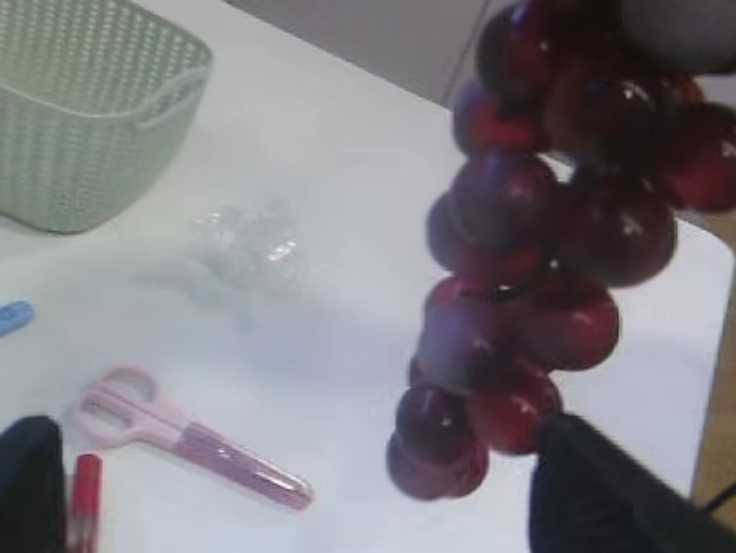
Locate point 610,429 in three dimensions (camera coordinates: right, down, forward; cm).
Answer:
(14.1, 8.9, 55.0)

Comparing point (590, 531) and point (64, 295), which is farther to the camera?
point (64, 295)

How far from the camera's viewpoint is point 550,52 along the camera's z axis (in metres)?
0.168

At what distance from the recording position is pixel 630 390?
23.07 inches

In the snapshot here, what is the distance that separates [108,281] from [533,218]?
37.9cm

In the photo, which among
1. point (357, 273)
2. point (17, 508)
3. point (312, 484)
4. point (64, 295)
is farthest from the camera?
point (357, 273)

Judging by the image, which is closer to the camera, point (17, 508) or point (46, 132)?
point (17, 508)

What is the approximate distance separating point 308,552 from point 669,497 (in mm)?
332

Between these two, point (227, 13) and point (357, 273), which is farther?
point (227, 13)

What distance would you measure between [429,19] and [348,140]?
569 mm

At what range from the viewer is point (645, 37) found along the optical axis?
0.510ft

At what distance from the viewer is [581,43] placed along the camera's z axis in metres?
0.166

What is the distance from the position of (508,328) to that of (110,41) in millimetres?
491

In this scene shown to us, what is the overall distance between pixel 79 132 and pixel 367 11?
0.872 metres

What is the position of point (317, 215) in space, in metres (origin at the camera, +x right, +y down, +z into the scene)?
(-0.035, -0.043, 0.630)

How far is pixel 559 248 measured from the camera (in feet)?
0.571

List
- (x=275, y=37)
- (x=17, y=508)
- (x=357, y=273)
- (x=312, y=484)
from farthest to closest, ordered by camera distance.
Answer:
1. (x=275, y=37)
2. (x=357, y=273)
3. (x=312, y=484)
4. (x=17, y=508)

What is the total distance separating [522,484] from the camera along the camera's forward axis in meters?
0.491

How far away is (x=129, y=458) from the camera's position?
1.360ft

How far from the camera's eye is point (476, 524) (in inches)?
18.06

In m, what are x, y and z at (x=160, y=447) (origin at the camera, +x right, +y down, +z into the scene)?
(-0.099, 0.082, 0.426)

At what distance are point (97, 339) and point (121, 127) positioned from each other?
0.377ft

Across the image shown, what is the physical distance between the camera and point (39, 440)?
0.345 feet
